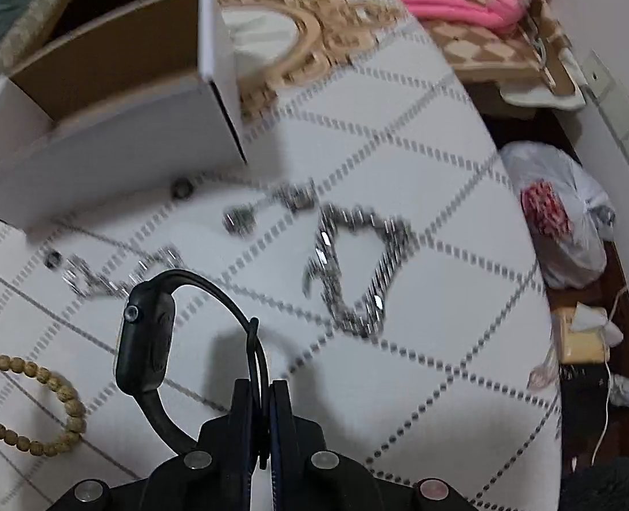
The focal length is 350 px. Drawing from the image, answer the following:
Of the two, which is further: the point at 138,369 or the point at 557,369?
the point at 557,369

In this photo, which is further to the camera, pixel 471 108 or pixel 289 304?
pixel 471 108

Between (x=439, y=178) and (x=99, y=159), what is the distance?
185mm

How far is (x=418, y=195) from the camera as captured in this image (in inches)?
7.31

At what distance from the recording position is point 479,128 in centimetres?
20.1

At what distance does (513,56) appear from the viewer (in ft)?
1.730

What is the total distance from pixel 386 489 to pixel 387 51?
0.265 metres

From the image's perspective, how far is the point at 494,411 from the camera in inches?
5.71

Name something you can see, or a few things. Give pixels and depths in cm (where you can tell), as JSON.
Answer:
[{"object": "large silver chain", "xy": [360, 266]}, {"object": "black smartwatch", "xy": [146, 347], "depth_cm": 9.9}, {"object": "plastic bag", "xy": [560, 215]}]

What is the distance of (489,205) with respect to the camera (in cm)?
18.2

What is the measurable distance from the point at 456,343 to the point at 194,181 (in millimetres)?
167

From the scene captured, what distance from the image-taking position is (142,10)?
0.584 feet

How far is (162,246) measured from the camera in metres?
0.184

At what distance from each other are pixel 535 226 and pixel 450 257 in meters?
0.455

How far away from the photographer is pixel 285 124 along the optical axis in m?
0.208

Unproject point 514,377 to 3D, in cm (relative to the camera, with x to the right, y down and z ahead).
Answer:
(10.3, 5.6, 15.0)

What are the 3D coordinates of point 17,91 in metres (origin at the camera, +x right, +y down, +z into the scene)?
(-0.219, -0.141, 0.180)

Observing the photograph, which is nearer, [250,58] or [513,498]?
[513,498]
